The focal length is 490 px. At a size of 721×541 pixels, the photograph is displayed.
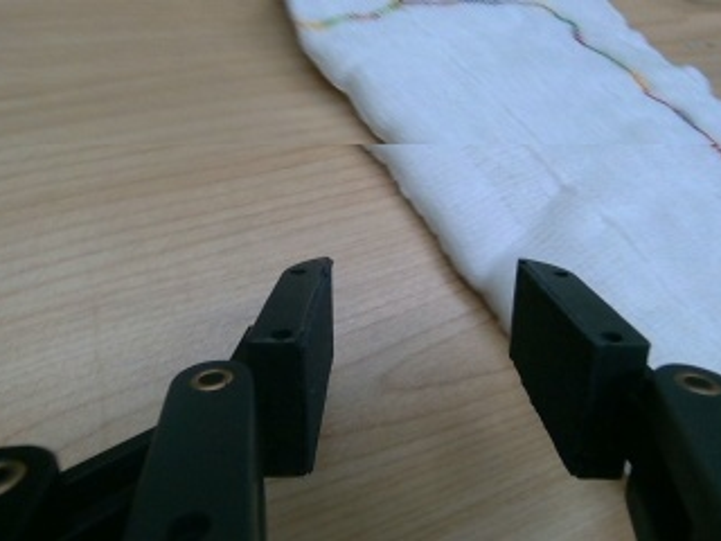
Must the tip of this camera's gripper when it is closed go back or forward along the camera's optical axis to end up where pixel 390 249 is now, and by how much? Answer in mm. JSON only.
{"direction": "forward", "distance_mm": 31}

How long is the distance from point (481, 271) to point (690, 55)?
0.171 m

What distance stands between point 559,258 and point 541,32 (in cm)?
11.8

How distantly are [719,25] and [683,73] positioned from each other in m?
0.058

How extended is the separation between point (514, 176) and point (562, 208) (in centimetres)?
1.9

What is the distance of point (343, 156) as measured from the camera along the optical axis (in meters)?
0.160

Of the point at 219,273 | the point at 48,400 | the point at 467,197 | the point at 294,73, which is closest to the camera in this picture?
the point at 48,400

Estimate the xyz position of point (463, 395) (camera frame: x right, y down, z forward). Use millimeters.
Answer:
(26, 32, 124)

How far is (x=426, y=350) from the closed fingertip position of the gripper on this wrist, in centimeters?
2.1

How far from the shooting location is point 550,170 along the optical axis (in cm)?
16.8

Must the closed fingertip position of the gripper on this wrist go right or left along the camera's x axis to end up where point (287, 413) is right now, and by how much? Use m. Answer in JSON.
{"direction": "left", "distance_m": 0.025}

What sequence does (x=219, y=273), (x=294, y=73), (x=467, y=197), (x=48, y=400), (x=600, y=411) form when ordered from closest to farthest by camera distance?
1. (x=600, y=411)
2. (x=48, y=400)
3. (x=219, y=273)
4. (x=467, y=197)
5. (x=294, y=73)

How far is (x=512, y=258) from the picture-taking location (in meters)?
0.147

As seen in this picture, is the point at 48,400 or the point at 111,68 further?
the point at 111,68

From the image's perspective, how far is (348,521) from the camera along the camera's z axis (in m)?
0.107

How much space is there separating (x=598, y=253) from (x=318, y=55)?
118mm

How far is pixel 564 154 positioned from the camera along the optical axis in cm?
17.3

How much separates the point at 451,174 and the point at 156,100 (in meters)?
0.100

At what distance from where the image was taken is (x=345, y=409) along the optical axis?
11.9 cm

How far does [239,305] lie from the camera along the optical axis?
0.129 meters

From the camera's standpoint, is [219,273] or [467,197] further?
[467,197]

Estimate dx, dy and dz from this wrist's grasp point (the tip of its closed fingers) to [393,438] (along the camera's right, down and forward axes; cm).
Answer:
(-0.6, 3.3, 0.3)

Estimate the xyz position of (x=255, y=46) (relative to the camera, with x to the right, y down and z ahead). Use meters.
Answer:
(-0.039, -0.084, 0.183)

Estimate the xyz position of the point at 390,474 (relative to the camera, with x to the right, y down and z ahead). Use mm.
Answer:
(7, 47, 113)

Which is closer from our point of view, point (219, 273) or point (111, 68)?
point (219, 273)

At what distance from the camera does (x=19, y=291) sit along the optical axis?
12.4 centimetres

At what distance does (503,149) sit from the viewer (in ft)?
0.556
